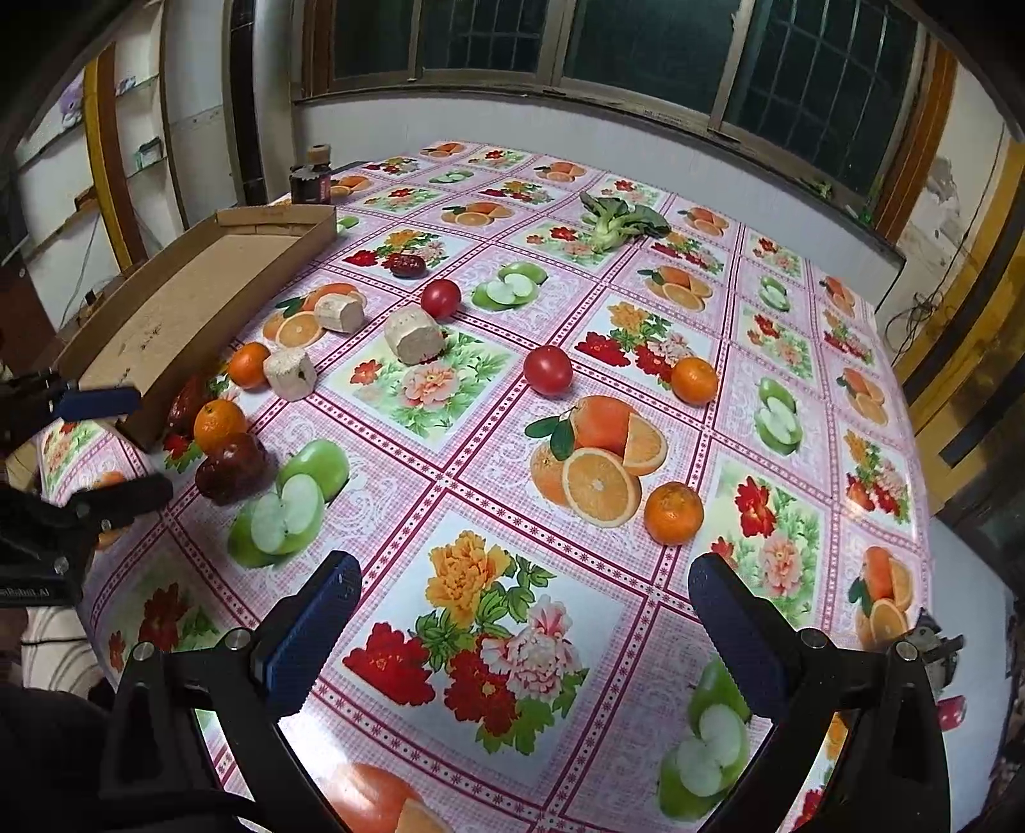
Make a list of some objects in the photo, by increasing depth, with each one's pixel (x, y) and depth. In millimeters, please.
1. orange tangerine: [674, 512], 178 mm
2. orange tangerine: [218, 419], 179 mm
3. orange tangerine: [596, 485], 209 mm
4. white tofu chunk: [290, 373], 211 mm
5. orange tangerine: [546, 471], 212 mm
6. orange tangerine: [646, 449], 225 mm
7. red tomato: [548, 370], 229 mm
8. orange tangerine: [598, 421], 234 mm
9. white tofu chunk: [414, 338], 235 mm
10. orange tangerine: [694, 380], 237 mm
11. white tofu chunk: [336, 313], 244 mm
12. red tomato: [440, 298], 264 mm
13. orange tangerine: [302, 329], 268 mm
14. green leafy vegetable: [615, 222], 367 mm

